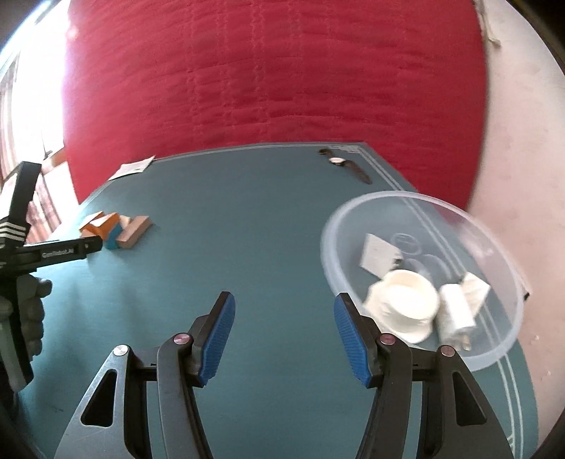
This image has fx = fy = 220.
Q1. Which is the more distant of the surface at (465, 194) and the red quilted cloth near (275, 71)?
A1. the surface at (465, 194)

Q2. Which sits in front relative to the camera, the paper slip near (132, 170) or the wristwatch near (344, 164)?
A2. the wristwatch

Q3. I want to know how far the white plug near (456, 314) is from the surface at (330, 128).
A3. ~559 millimeters

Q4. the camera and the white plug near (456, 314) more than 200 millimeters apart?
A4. no

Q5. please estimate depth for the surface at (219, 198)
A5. ~329 millimeters

